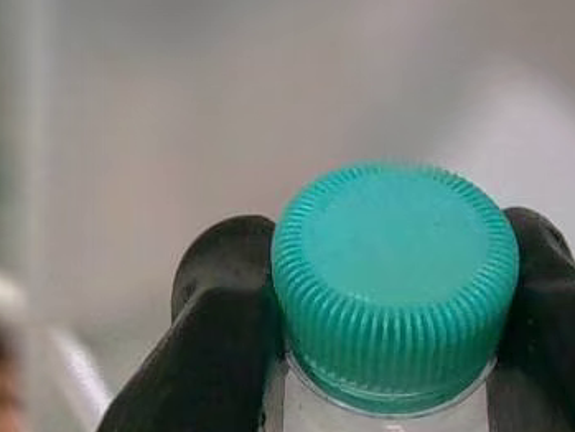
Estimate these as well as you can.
Prompt: How wide does the hand have to open to take the teal cap? Reply in plain English.
Response: Close to 2.7 centimetres.

Prompt: Depth reading at the teal cap? Reply in plain English.
Response: Roughly 7.5 centimetres from the viewpoint.

